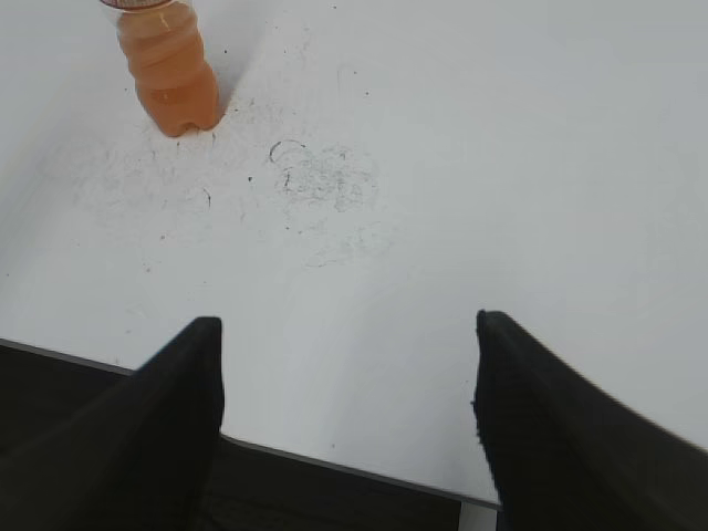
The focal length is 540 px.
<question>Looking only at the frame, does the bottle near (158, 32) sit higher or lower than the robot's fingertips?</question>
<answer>higher</answer>
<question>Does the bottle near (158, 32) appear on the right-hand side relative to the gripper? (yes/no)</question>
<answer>no</answer>
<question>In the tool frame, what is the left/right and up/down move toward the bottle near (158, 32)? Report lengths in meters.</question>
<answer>left: 0.111 m, up: 0.053 m</answer>
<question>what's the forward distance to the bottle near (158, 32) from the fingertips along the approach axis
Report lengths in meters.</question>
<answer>0.257 m</answer>
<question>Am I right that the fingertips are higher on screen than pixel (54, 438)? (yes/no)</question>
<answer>yes</answer>
